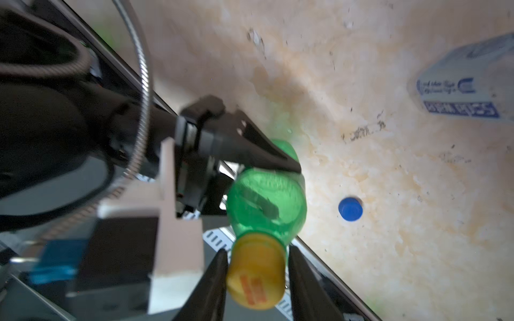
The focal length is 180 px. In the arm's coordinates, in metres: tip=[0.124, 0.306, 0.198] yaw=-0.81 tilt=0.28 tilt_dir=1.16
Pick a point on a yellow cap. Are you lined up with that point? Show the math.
Yellow cap: at (256, 275)
Going straight down, the gripper lands at: (259, 260)
Error right in the picture ≈ 0.000 m
Error up in the picture ≈ 0.004 m
Picture right, in the arm's axes = (cos(yaw), sin(yaw)) = (cos(-0.81), sin(-0.81)) = (0.689, -0.724)
Picture up, in the arm's axes = (-sin(yaw), cos(yaw)) = (0.724, 0.689)
Move = error right · picture right + error up · picture up = 0.000 · (0.689, -0.724) + 0.004 · (0.724, 0.689) = (0.003, 0.003) m
Goal = tip + move = (0.124, 0.306) + (0.003, 0.003) = (0.127, 0.309) m
Length of the move = √(0.003² + 0.003²) = 0.004 m
Lined up (within 0.02 m)? 0.004 < 0.02, so yes
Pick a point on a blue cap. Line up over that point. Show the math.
Blue cap: at (350, 207)
Going straight down, the gripper lands at: (259, 260)
Error right in the picture ≈ 0.117 m
Error up in the picture ≈ -0.055 m, ignoring height (the point only appears above the landing spot because of the viewpoint)
Picture right, in the arm's axes = (cos(yaw), sin(yaw)) = (cos(-0.81), sin(-0.81)) = (0.689, -0.724)
Picture up, in the arm's axes = (-sin(yaw), cos(yaw)) = (0.724, 0.689)
Move = error right · picture right + error up · picture up = 0.117 · (0.689, -0.724) + (-0.055) · (0.724, 0.689) = (0.041, -0.123) m
Goal = tip + move = (0.124, 0.306) + (0.041, -0.123) = (0.165, 0.183) m
Length of the move = √(0.041² + (-0.123)²) = 0.130 m
Lined up already (within 0.02 m)? 0.130 ≥ 0.02, so no
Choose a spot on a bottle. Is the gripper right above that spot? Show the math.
Bottle: at (266, 202)
Going straight down, the gripper lands at: (259, 260)
Error right in the picture ≈ 0.001 m
Error up in the picture ≈ 0.014 m
Picture right, in the arm's axes = (cos(yaw), sin(yaw)) = (cos(-0.81), sin(-0.81)) = (0.689, -0.724)
Picture up, in the arm's axes = (-sin(yaw), cos(yaw)) = (0.724, 0.689)
Move = error right · picture right + error up · picture up = 0.001 · (0.689, -0.724) + 0.014 · (0.724, 0.689) = (0.011, 0.009) m
Goal = tip + move = (0.124, 0.306) + (0.011, 0.009) = (0.135, 0.315) m
Length of the move = √(0.011² + 0.009²) = 0.014 m
Lined up (within 0.02 m)? 0.014 < 0.02, so yes
